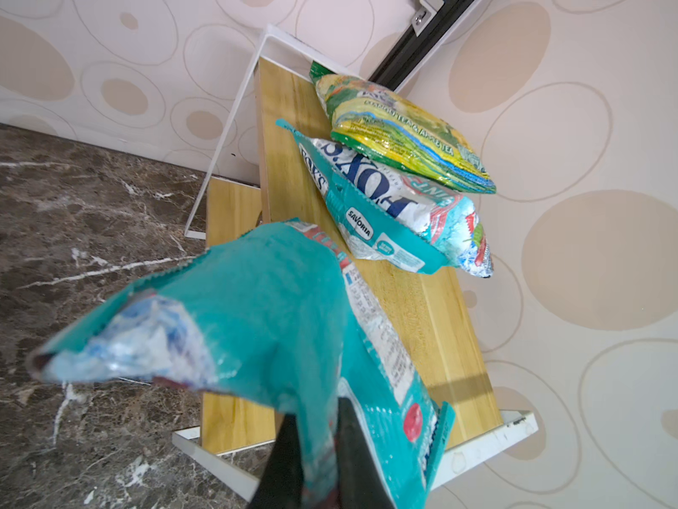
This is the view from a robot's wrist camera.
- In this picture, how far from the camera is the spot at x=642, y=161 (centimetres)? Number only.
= 22.8
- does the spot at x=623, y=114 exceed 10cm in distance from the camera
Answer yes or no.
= yes
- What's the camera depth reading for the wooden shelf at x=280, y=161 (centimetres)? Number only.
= 20.0
